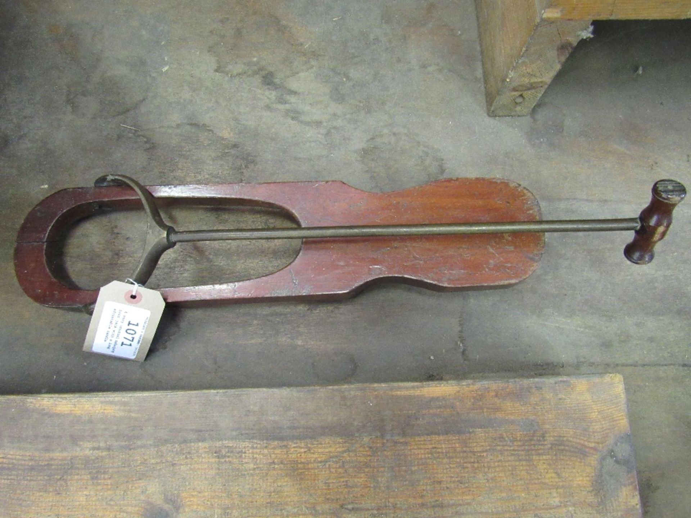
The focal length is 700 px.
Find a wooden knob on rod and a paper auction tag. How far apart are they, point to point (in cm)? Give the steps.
Wooden knob on rod: pixel (654, 220), depth ≈ 75.7 cm
Paper auction tag: pixel (124, 321), depth ≈ 79.1 cm
Offset across the image ≈ 59.5 cm
Depth offset = 79.1 - 75.7 = 3.4 cm
Distance = √(offset across the image² + depth offset²) = √(59.5² + 3.4²) = 59.6 cm
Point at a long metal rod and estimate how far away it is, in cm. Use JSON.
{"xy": [410, 231], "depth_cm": 78.0}
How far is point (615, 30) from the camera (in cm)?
101.7
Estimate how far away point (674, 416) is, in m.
0.848
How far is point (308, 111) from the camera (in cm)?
96.1
